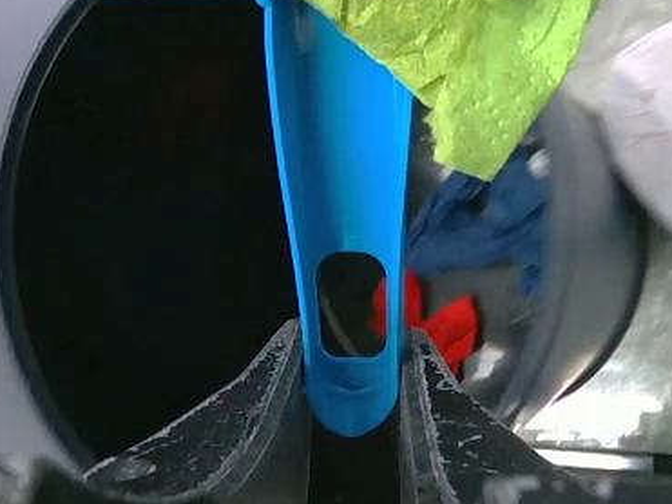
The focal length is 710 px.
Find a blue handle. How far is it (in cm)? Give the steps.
Location: (343, 111)
Edge pixels: (286, 213), (405, 202)
Size in pixels = √((405 − 286)² + (213 − 202)²) = 120 px
Real size ≈ 1.9 cm
Distance = focal length × real size / size in pixels = 710 × 1.9 / 120 = 11.2 cm
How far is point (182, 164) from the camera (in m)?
0.344
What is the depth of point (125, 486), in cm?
3.4
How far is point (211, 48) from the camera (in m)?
0.311
